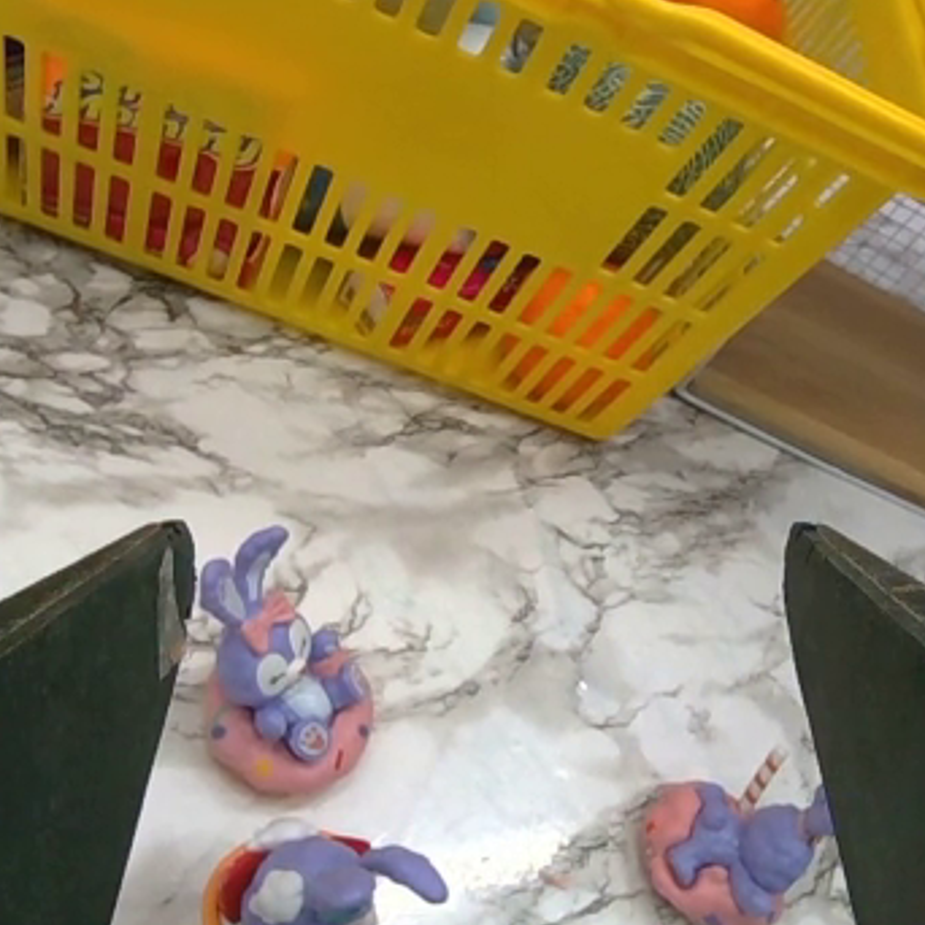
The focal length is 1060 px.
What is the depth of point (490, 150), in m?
0.403
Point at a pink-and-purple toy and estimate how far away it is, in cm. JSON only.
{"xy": [290, 699], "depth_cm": 37.0}
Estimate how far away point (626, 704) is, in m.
0.465
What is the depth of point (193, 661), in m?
0.394
